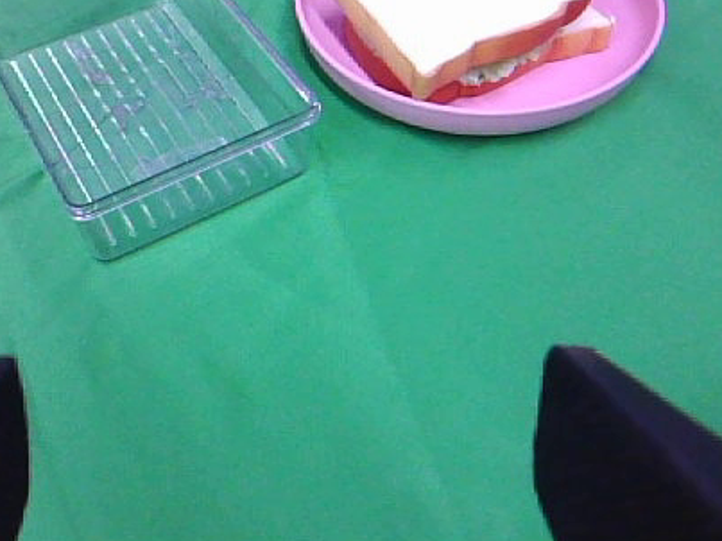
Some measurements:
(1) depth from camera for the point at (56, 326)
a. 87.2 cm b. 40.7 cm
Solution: b.
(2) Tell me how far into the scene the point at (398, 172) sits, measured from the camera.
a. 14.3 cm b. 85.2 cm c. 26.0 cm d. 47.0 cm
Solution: d.
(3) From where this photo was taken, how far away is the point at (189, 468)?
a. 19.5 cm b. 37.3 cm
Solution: b.
